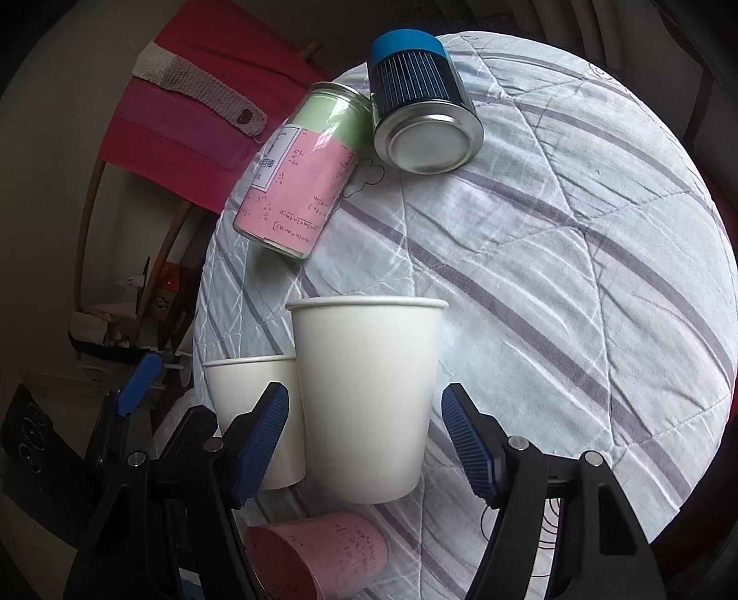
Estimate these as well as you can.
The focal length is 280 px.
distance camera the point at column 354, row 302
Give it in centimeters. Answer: 9.5 cm
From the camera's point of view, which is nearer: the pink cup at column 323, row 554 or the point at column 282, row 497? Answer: The pink cup at column 323, row 554
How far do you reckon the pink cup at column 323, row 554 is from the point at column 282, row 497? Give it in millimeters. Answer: 112 mm
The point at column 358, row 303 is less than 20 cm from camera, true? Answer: Yes
